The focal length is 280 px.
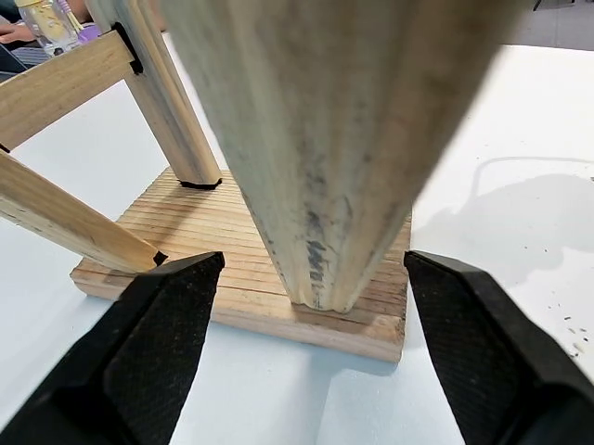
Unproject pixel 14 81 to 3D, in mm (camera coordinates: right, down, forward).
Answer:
(-139, -76, 131)

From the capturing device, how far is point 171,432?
0.217 feet

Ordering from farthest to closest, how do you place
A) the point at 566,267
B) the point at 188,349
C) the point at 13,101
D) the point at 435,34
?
the point at 566,267
the point at 13,101
the point at 188,349
the point at 435,34

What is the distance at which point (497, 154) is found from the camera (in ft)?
0.885

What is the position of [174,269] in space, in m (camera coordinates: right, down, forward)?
(-0.035, 0.008, 0.076)

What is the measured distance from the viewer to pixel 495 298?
62mm

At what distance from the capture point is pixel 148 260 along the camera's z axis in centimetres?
18.3

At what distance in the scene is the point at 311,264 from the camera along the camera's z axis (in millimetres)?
99

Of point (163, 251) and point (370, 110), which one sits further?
point (163, 251)

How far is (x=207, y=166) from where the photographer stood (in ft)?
0.800

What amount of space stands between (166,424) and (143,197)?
0.790 feet

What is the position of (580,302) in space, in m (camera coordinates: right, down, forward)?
(0.172, 0.040, 0.174)

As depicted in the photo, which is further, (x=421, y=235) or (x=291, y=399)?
(x=421, y=235)

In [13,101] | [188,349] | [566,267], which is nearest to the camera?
[188,349]

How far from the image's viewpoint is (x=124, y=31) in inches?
6.87

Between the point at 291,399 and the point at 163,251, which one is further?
the point at 163,251

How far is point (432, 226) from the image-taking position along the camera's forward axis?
22.4cm

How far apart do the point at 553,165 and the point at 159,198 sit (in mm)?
358

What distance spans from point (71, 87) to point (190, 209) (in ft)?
0.354

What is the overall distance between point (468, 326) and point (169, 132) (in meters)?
0.240

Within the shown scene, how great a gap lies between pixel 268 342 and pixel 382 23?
166 millimetres

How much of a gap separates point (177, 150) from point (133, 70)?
6.1 centimetres

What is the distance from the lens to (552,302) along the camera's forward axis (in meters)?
0.176
